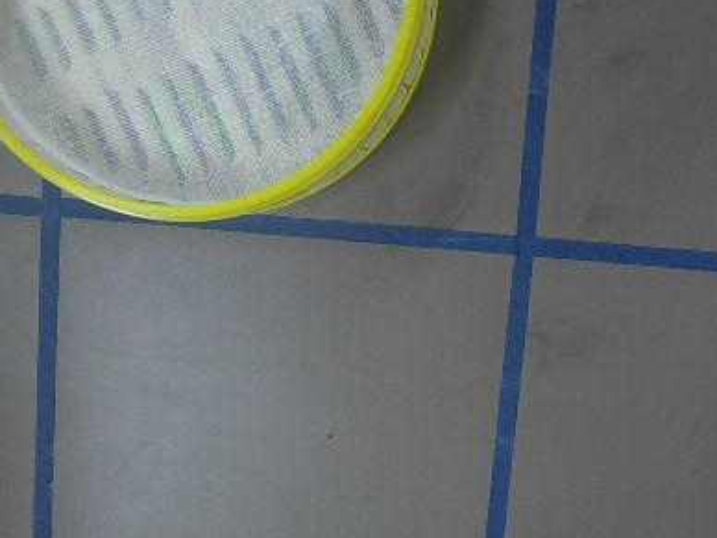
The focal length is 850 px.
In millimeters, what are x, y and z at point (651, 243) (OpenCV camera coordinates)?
(148, -13, 420)

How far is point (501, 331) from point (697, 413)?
11.1 cm

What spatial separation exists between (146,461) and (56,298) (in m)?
0.10

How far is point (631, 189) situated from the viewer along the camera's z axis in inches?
16.47

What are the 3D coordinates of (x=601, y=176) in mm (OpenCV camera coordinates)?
(122, -47, 420)

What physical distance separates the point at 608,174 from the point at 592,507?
0.575 ft

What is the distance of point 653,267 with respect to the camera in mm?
421

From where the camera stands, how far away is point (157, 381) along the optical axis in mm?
464

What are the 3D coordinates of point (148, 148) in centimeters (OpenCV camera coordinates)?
(-9.9, -5.7, 42.2)

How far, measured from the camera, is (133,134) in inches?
16.63

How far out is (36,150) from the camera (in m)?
0.41

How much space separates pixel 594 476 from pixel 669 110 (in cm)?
19.3

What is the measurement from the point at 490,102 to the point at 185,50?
0.485 feet

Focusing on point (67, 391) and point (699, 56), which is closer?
point (699, 56)

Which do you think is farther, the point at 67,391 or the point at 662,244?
the point at 67,391

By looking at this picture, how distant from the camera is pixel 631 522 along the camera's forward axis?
43.9cm

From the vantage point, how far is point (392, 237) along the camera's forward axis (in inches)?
17.24

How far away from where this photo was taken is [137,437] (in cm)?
47.0

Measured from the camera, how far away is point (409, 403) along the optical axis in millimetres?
448

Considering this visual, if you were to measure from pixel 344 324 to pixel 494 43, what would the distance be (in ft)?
0.53
